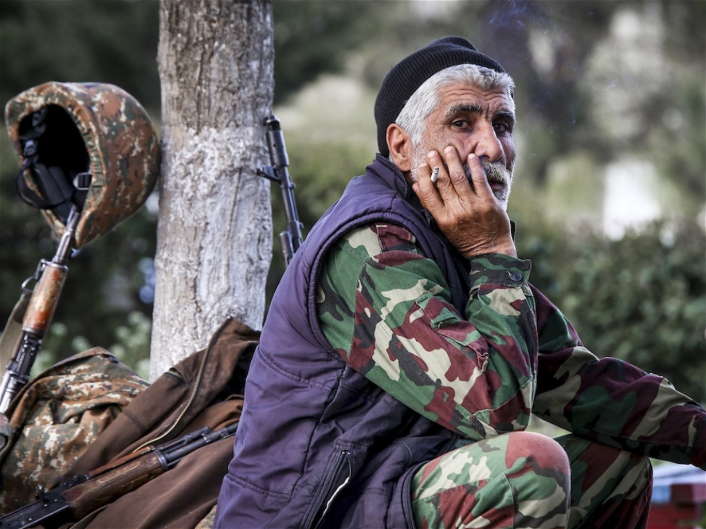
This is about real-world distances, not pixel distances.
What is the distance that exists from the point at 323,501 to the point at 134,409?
1860 mm

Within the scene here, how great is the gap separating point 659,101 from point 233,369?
40.4 metres

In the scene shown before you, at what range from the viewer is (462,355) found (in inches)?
179

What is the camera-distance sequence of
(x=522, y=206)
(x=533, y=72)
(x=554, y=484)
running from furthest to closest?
(x=522, y=206), (x=533, y=72), (x=554, y=484)

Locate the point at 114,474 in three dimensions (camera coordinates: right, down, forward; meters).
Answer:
(-0.82, 0.72, 5.98)

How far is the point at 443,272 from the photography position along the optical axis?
202 inches

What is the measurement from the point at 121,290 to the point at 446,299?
10750 millimetres

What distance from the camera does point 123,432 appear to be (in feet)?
20.6

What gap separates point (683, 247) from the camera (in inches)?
583

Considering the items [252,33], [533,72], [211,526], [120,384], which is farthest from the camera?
[533,72]

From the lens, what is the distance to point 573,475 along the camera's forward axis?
548 cm

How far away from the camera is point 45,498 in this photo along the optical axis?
579 centimetres

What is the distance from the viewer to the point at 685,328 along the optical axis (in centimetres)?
1440

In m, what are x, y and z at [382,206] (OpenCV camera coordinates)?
(0.08, -0.17, 4.98)

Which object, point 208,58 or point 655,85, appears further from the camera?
point 655,85

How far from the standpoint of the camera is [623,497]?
5.55 meters

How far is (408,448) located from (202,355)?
1955mm

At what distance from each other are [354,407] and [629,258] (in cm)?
1056

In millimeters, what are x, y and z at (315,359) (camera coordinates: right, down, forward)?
(-109, 273, 4969)

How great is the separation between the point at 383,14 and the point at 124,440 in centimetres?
3492

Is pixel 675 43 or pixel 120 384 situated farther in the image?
pixel 675 43

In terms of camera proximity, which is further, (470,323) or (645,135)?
(645,135)

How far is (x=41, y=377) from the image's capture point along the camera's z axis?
6.70 m
